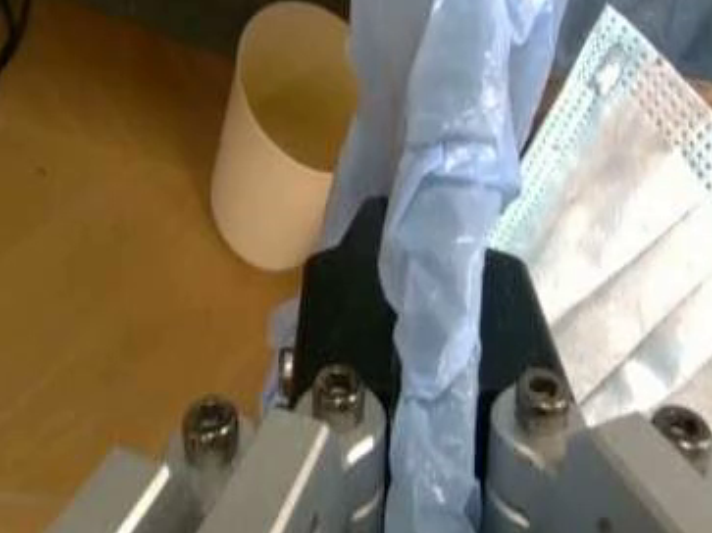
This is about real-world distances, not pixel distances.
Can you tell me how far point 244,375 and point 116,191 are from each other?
0.280m

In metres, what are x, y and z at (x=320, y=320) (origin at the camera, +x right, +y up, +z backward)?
(-0.006, -0.007, -0.110)

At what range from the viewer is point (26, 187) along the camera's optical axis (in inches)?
34.79

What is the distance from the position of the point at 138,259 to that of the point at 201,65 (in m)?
0.305

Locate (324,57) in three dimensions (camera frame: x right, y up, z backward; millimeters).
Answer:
(-45, 230, -926)

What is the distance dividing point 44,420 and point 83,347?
8.5 centimetres

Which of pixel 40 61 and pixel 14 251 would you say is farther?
pixel 40 61

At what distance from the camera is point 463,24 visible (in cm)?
9.6

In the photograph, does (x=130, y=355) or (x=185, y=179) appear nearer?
(x=130, y=355)

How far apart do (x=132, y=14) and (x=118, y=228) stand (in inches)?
11.81

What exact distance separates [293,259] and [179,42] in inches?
14.74

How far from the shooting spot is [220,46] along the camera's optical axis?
1.091 meters

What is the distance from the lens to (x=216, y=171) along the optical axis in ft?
3.013

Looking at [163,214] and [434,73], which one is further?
[163,214]

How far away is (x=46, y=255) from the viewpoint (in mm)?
862

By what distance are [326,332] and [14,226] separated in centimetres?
88.1

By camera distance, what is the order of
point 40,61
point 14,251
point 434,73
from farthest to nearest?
point 40,61, point 14,251, point 434,73

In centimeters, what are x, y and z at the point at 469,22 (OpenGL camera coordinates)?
(1.8, 2.8, -9.6)

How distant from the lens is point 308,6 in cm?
88.3

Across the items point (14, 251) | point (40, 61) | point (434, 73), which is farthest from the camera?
point (40, 61)

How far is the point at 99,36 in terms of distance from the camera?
1017 mm

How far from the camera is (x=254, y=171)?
0.831 m

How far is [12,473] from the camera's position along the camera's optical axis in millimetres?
753
